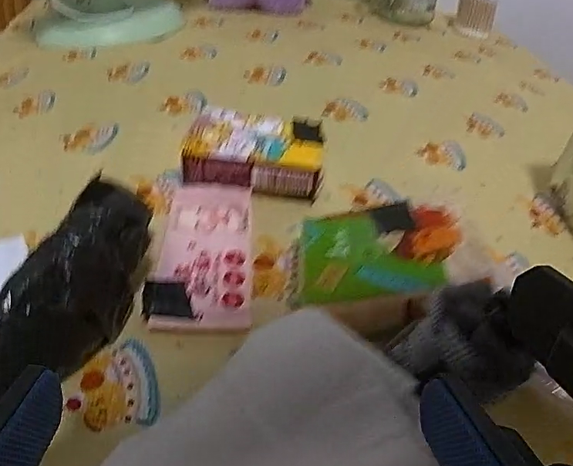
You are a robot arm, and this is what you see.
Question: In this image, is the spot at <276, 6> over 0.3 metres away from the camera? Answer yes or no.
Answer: Yes

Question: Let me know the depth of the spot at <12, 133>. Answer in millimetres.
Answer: About 285 millimetres

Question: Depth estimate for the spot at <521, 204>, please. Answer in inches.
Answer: About 10.9 inches

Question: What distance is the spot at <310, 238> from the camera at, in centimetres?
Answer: About 19.4 centimetres

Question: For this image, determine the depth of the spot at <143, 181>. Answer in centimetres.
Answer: About 25.4 centimetres

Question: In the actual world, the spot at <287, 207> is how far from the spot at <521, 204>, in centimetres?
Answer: About 15.3 centimetres

